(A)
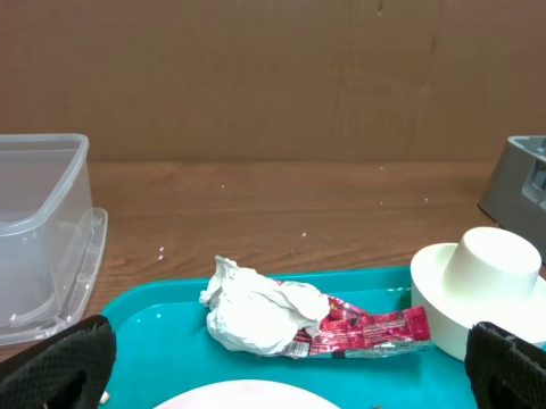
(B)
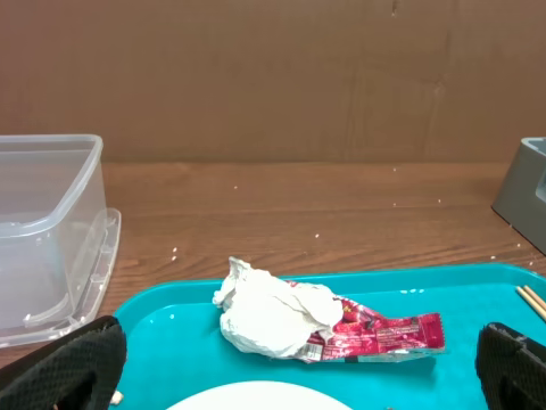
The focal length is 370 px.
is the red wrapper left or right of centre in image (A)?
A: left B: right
B
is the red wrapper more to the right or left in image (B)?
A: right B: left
A
